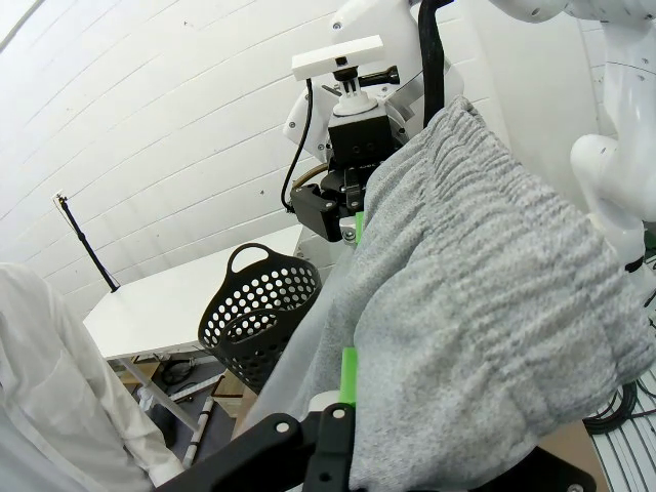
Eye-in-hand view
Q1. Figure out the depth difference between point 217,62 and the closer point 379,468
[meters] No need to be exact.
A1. That's about 1.4 m.

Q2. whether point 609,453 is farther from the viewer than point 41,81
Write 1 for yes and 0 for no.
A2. 0

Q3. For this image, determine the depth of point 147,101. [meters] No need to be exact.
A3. Its depth is about 1.6 m.

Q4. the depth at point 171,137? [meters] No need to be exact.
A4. Roughly 1.7 m.

